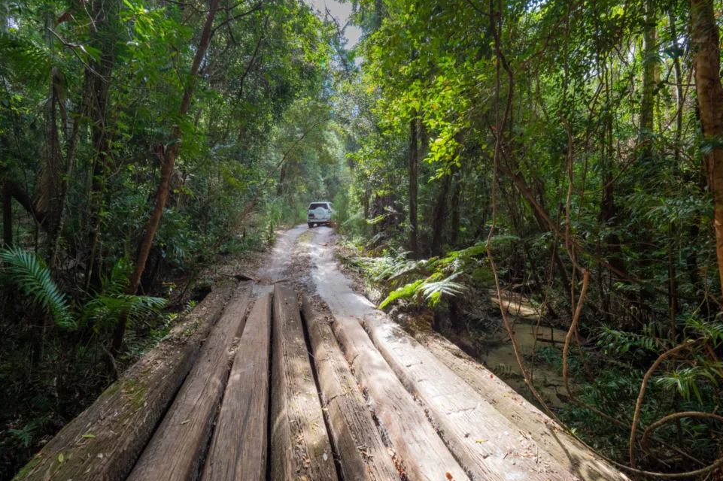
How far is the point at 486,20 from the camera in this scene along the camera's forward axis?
2.67 metres

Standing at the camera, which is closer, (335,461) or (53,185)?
(335,461)

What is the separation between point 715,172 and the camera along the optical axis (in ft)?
5.53

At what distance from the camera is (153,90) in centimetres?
368

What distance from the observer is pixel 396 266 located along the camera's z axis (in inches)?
205

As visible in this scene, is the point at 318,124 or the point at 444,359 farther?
the point at 318,124

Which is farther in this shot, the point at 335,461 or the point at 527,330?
the point at 527,330

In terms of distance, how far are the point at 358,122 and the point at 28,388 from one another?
36.3ft

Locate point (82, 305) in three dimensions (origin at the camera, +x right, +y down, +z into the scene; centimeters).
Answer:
(-333, 78, 345)

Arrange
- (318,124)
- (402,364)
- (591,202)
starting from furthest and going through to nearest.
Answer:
1. (318,124)
2. (591,202)
3. (402,364)

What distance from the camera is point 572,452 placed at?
159cm

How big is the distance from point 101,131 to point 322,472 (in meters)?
4.44

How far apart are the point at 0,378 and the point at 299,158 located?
11.9m

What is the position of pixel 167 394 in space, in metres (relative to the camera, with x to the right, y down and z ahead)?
(-1.48, 1.18, 2.22)

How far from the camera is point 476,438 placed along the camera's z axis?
5.46 feet

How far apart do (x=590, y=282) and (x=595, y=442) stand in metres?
2.23

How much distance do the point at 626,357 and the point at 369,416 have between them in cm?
404

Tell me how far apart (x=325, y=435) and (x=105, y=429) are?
50.8 inches

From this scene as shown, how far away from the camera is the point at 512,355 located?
484cm

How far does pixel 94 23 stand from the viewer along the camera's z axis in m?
3.11

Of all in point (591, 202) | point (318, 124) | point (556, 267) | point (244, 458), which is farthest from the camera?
point (318, 124)

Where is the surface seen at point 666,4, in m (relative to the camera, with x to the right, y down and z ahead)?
(2.40, -1.86, 2.33)

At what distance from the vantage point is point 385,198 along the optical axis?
9909mm
